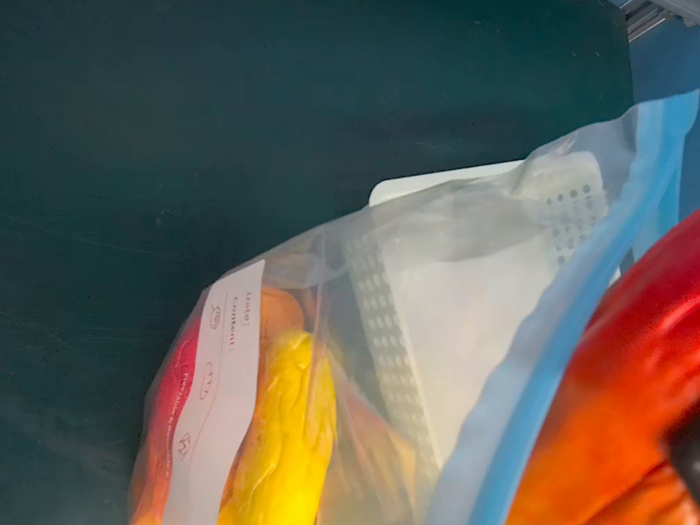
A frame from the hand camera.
### In three-dimensional space, how far apart are pixel (103, 66) and pixel (50, 115) (cm)?
4 centimetres.

### Q: distance between pixel (105, 13) and pixel (52, 485) (cm)?
27 centimetres.

### Which of the two, pixel (379, 171) or pixel (201, 351), is further from the camera?
Pixel (379, 171).

### distance camera pixel (292, 53)
Give it in cm.
40 centimetres.

